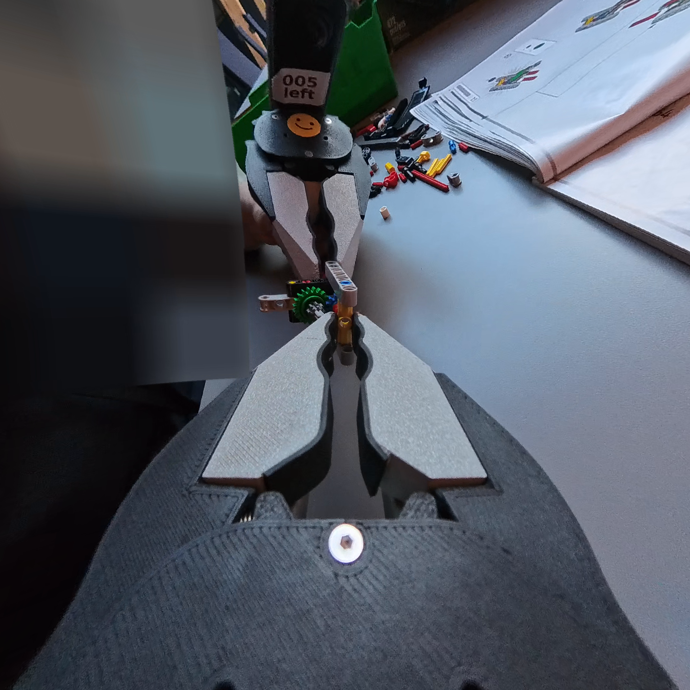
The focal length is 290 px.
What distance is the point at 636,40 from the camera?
20.1 centimetres

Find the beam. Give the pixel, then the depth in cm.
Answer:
[339,280], 14.4 cm

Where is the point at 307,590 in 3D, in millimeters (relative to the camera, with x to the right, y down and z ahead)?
(-6, 38, 44)

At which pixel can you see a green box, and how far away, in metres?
(366, 67), 0.407 metres

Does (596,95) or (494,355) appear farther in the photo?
(596,95)

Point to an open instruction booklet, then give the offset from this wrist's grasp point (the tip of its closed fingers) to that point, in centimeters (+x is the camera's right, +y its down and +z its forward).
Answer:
(597,93), offset (17.1, -15.6, 4.3)

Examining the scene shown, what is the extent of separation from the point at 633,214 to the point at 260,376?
8.02 inches

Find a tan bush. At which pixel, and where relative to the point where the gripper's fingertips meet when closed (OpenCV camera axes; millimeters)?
[385, 212], offset (39, -112, 124)

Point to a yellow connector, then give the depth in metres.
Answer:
[345, 330], 0.137 metres

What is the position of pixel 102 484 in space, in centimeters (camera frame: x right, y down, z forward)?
(-19.8, 11.4, 23.6)

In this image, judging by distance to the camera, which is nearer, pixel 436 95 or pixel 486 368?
pixel 486 368

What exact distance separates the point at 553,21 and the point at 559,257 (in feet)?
1.11

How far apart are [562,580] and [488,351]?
0.12 metres

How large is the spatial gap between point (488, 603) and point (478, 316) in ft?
0.50

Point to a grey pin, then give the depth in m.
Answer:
[347, 356], 0.143 m

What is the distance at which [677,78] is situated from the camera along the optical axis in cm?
16.5

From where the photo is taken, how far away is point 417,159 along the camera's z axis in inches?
11.89

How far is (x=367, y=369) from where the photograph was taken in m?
0.10

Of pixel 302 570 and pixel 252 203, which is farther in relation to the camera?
pixel 252 203

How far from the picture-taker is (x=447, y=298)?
0.19 metres

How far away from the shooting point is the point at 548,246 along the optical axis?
0.17 meters

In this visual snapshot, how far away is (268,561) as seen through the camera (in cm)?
4.7

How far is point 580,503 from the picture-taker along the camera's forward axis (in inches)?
4.32
